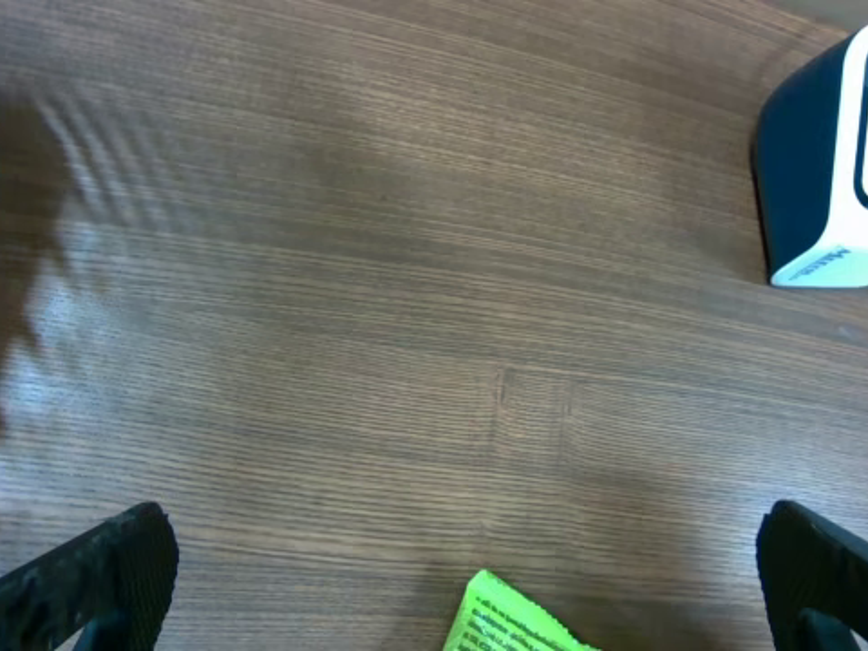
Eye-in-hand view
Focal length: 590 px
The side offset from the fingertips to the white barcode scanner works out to 19.6 centimeters to the right.
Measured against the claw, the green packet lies right.
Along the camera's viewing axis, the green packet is 24.7 centimeters out.
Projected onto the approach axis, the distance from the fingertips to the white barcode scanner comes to 23.2 centimeters.
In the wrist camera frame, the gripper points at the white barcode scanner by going up.
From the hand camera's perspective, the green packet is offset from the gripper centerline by 14.9 centimeters down.
